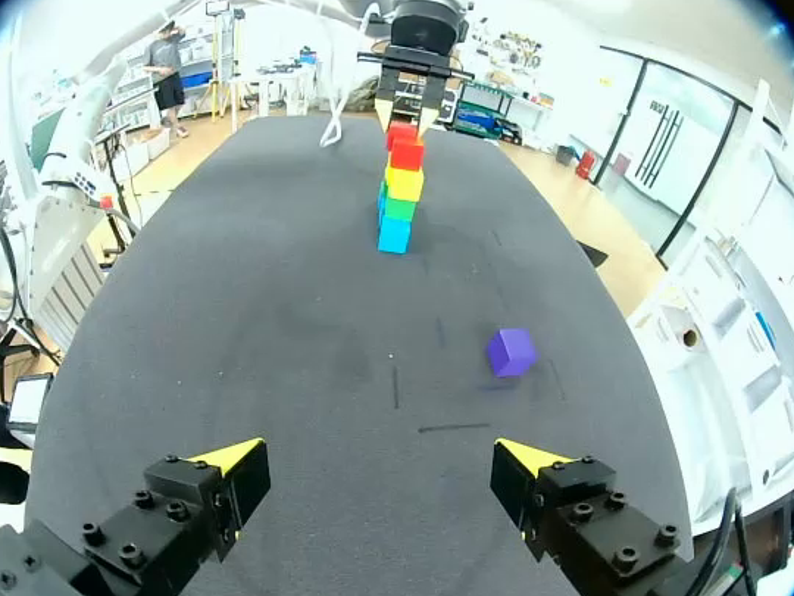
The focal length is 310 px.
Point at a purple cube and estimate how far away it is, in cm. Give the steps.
Pixel: (510, 349)
Edge pixels: (511, 328), (511, 377)
Size in the image = 377 − 328 = 49 px
True size ≈ 4.2 cm
Depth = focal length × true size / size in the image = 310 × 4.2 / 49 = 26.6 cm
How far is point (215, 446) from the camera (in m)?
0.180
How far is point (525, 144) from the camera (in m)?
3.552
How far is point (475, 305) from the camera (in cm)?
30.1
